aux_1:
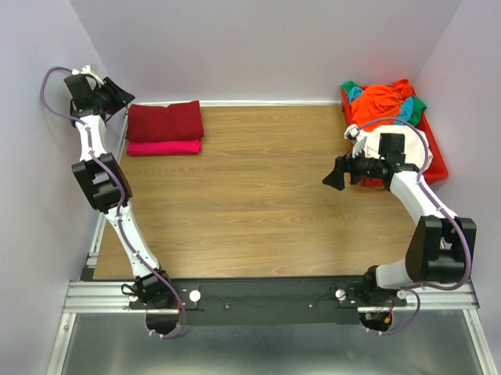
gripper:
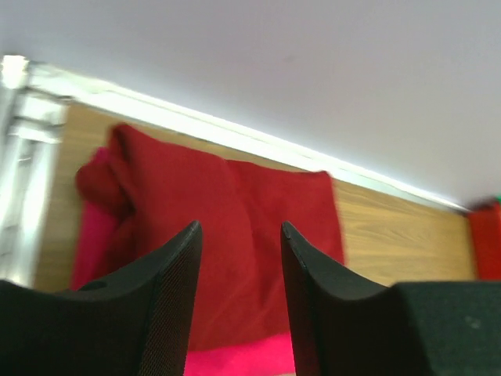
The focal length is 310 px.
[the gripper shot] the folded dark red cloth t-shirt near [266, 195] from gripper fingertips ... 175 mm.
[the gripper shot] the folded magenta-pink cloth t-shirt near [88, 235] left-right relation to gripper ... Left.
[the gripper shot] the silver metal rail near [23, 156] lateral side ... Left.
